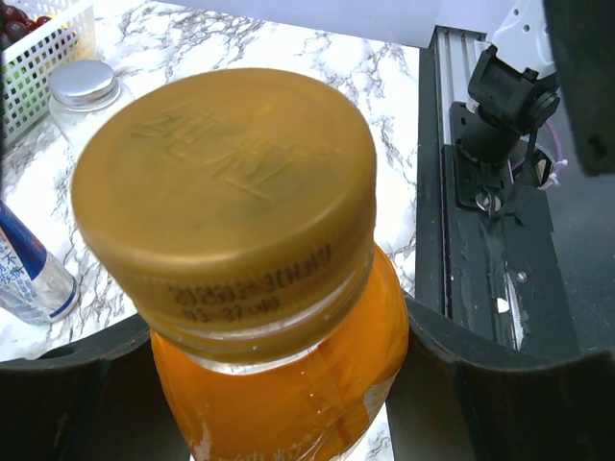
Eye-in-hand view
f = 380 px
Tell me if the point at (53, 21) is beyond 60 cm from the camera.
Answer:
No
